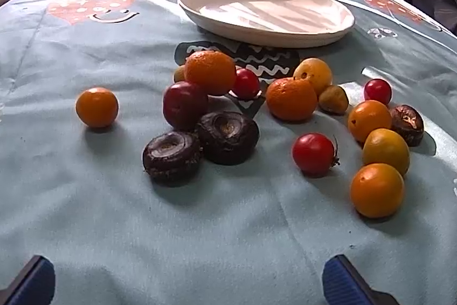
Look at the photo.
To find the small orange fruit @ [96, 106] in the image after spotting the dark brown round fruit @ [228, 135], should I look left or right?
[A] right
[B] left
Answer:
B
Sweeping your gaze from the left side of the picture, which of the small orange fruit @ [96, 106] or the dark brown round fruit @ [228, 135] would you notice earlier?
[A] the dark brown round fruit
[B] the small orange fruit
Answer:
B
